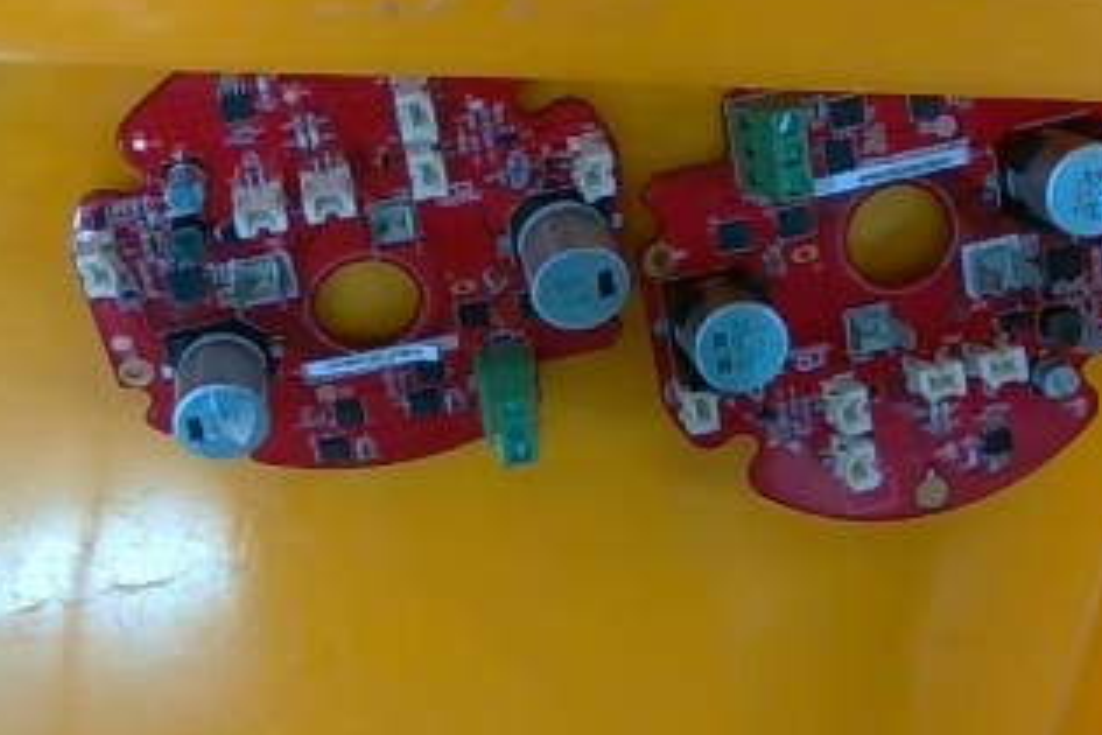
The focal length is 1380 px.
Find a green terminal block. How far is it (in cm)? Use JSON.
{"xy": [505, 383], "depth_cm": 23.9}
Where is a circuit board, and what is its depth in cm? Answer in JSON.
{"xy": [984, 365], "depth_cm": 24.2}
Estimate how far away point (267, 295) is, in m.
0.233
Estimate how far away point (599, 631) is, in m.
0.278
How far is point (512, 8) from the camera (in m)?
0.160
